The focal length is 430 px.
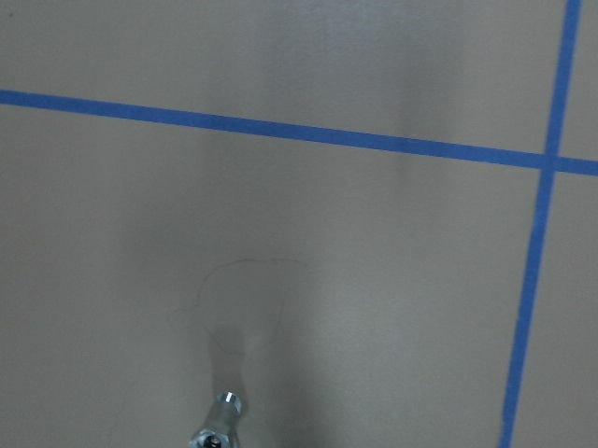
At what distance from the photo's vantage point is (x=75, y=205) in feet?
1.017

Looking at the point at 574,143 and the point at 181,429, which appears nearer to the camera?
the point at 574,143

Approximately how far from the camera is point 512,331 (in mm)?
308

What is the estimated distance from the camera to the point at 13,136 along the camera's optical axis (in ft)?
1.008

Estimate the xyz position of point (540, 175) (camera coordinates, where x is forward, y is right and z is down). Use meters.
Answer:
(0.298, 0.167, -0.033)

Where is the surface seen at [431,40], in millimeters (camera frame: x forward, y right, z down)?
(293, 90, -124)

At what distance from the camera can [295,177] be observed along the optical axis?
0.996 ft

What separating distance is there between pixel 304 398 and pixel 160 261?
145 millimetres

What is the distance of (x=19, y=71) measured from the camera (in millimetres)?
303

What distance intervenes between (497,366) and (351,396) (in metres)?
0.107

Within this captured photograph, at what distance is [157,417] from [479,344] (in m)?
0.242

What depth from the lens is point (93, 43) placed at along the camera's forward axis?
11.82 inches

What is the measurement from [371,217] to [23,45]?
273 millimetres

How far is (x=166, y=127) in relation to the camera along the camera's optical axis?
0.303 meters

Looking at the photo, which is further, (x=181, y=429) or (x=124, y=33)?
(x=181, y=429)

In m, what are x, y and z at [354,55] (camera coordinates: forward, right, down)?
(0.295, 0.038, -0.115)

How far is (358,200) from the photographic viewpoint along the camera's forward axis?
304 mm

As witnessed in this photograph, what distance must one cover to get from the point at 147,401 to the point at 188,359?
0.149 feet

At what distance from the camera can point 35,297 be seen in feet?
1.037

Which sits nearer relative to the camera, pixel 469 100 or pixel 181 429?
pixel 469 100

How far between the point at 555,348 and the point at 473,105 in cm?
18.3
